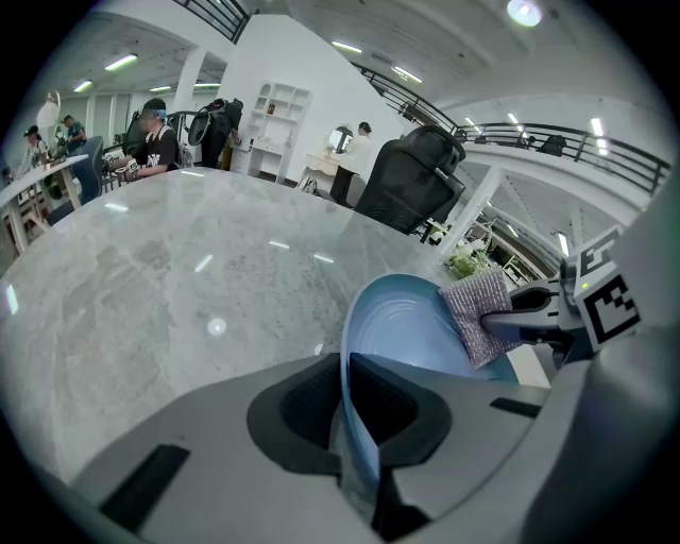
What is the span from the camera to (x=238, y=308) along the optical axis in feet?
0.38

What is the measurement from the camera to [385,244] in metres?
0.36

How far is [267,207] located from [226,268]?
0.583 feet

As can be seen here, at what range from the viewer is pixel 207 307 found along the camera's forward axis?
0.10 meters

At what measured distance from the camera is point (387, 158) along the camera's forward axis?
1.715 ft

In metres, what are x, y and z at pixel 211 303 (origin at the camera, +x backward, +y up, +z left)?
(-0.107, -0.022, 0.106)

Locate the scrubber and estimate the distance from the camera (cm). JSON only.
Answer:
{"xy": [477, 315], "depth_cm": 17.9}

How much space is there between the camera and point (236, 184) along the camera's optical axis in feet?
0.99

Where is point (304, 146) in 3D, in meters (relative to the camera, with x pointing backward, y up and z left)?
(-2.511, 2.458, 0.746)

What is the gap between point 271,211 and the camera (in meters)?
0.26

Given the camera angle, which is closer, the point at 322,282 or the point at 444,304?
the point at 322,282

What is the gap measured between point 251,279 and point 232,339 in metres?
0.06

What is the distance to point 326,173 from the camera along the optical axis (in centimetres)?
267.0

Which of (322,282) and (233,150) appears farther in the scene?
(233,150)

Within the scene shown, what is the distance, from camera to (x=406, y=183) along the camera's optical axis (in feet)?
2.02

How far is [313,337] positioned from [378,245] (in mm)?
257

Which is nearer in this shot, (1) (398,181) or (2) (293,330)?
(2) (293,330)

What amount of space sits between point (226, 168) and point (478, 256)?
376.2cm
